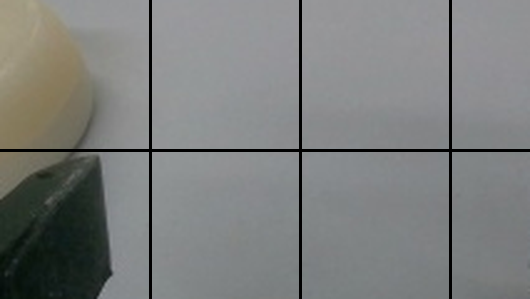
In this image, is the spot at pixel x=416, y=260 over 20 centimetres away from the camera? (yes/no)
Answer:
No
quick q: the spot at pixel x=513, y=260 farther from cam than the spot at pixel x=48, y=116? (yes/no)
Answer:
No
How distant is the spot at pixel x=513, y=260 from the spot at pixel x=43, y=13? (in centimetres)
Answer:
13.8
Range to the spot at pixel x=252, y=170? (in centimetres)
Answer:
14.8
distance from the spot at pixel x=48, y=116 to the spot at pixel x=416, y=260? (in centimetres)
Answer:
10.2
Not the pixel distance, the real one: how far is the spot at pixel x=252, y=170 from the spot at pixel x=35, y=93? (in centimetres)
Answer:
6.1
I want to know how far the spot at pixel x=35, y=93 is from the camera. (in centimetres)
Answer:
14.3
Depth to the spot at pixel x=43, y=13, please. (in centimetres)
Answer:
15.4
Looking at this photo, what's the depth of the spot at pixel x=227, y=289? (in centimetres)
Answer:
12.8
